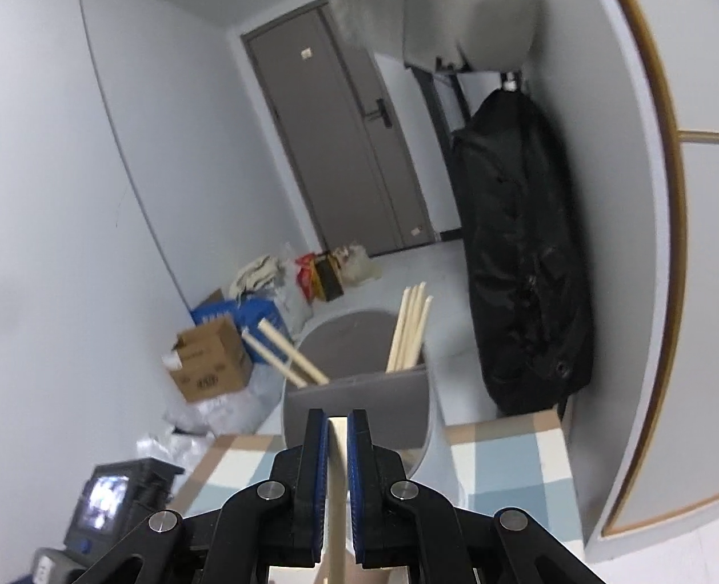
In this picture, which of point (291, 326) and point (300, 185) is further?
point (300, 185)

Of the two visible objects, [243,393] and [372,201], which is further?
[372,201]

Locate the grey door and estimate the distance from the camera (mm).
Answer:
(345, 138), 2274 mm

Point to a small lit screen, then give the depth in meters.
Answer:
(102, 503), 0.148 meters

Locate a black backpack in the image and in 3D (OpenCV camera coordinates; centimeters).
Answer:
(517, 274), at (17.7, -2.3, 36.8)

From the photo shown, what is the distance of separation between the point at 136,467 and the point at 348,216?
2.446m

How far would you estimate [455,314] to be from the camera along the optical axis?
141.9cm

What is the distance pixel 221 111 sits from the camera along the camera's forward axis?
1.829 meters

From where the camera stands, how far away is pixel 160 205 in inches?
50.98

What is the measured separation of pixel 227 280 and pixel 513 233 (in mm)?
1519

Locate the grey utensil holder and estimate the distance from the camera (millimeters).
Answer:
(358,395), 230 millimeters

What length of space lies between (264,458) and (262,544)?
0.365 m

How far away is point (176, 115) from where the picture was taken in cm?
144.2

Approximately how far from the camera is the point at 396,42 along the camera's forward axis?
31.6cm

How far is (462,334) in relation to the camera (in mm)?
1262

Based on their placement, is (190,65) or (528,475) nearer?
(528,475)

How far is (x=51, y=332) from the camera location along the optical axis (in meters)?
0.745

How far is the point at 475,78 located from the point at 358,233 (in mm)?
1739

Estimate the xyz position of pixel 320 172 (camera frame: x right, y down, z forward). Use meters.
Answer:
(-0.269, -0.860, 2.418)

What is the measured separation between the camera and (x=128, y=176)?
1137 mm

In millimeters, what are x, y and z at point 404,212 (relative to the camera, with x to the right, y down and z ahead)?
(314, -558, 2414)
